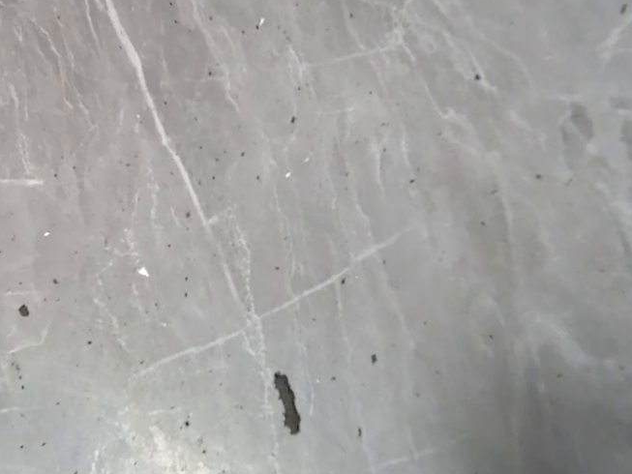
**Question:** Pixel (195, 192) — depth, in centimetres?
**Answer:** about 17.2 centimetres

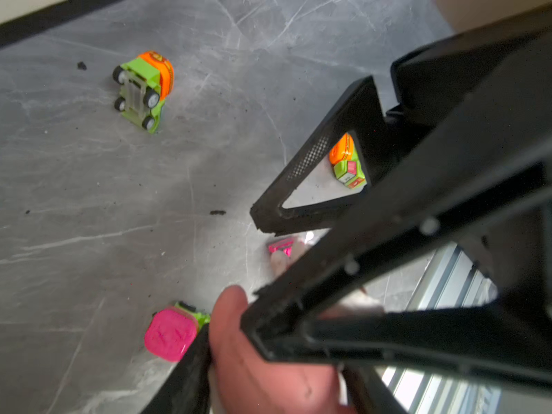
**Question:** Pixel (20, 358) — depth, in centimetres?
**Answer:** about 14.6 centimetres

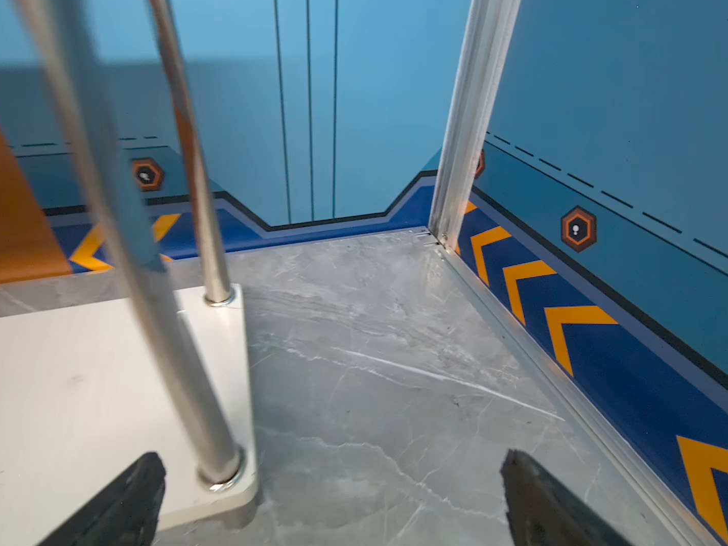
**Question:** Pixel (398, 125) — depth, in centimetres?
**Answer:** about 52.0 centimetres

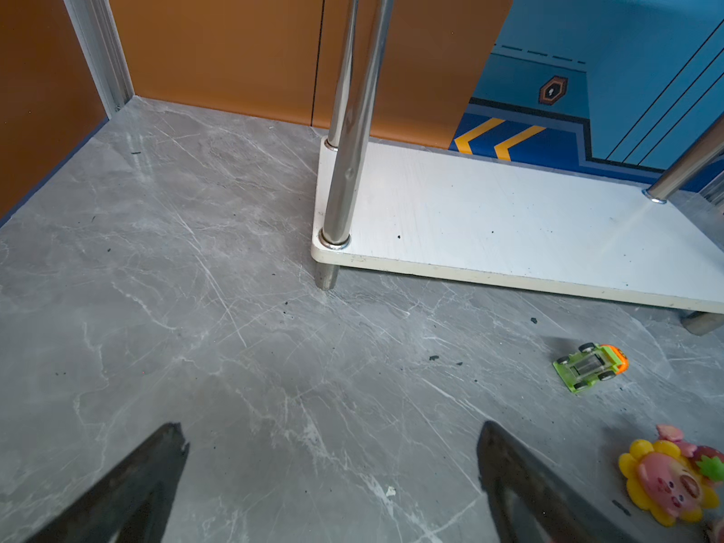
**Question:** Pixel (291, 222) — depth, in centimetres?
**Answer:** about 37.7 centimetres

